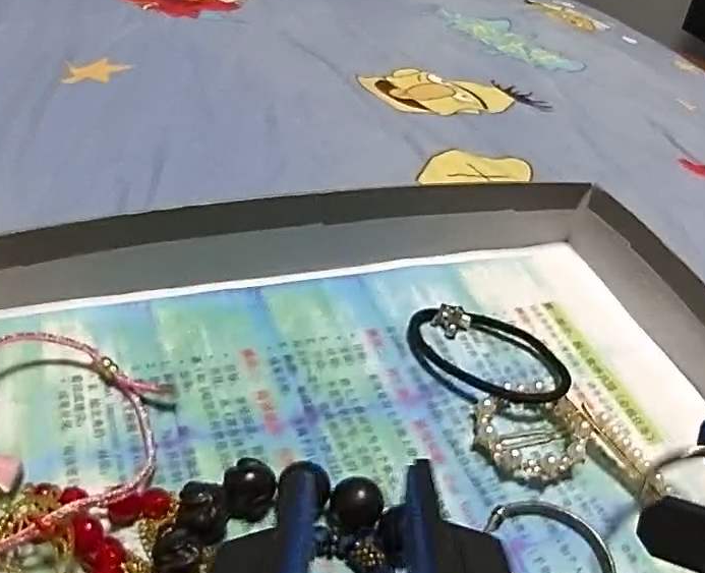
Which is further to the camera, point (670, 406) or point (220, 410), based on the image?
point (670, 406)

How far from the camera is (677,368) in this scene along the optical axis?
238mm

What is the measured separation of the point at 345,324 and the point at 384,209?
49 mm

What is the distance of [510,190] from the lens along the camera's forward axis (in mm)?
263

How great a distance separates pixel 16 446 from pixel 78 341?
1.76 inches

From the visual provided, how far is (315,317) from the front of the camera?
227 millimetres

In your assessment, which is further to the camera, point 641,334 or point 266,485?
point 641,334

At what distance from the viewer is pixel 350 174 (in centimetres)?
32.2

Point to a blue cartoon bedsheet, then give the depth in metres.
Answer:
(179, 89), 0.378 metres

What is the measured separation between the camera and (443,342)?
0.23 metres

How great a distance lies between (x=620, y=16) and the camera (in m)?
1.82

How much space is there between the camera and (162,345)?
20.4 centimetres

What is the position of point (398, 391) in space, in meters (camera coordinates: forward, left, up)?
(0.208, -0.015, -0.035)

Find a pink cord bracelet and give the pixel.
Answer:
(36, 413)

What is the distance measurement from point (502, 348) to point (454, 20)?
527 mm

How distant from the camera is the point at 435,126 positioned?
1.294ft

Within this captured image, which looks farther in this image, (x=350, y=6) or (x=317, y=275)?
(x=350, y=6)

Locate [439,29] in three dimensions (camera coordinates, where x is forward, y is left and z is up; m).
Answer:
(0.604, -0.088, 0.266)

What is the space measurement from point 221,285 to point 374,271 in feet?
0.20
